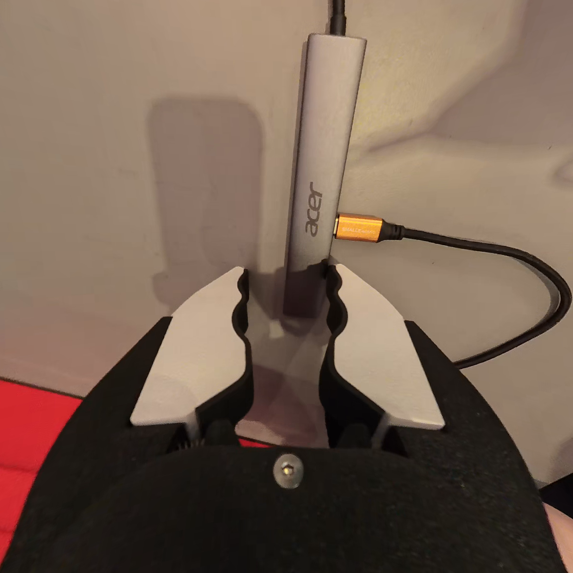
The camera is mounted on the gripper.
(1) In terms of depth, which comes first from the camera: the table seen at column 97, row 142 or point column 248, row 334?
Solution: table seen at column 97, row 142
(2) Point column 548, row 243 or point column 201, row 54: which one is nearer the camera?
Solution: point column 201, row 54
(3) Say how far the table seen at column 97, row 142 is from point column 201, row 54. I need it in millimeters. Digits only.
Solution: 58
